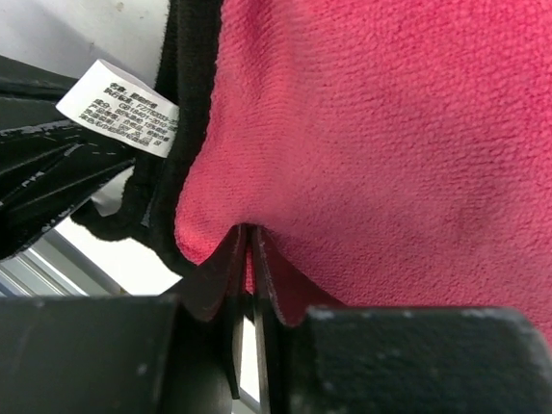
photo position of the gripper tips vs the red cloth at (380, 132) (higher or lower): lower
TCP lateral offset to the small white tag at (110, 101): left 3.7 cm
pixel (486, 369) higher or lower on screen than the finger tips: lower
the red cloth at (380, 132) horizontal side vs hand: right
